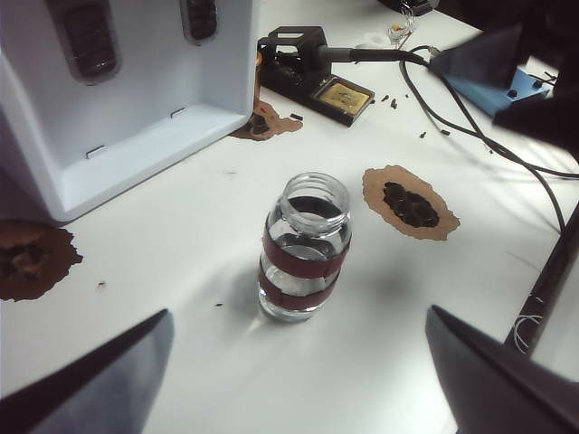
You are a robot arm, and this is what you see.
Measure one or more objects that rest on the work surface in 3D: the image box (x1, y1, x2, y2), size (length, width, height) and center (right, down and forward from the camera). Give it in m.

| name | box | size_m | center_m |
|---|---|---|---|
| clear glass jar | [259, 173, 351, 322] | [0.057, 0.049, 0.127] | [0.007, 0.033, 0.304] |

